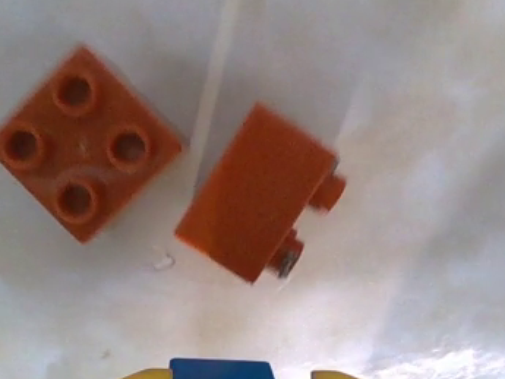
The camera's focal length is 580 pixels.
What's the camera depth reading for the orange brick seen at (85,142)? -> 12.6 cm.
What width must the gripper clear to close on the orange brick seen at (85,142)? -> 3.1 cm.
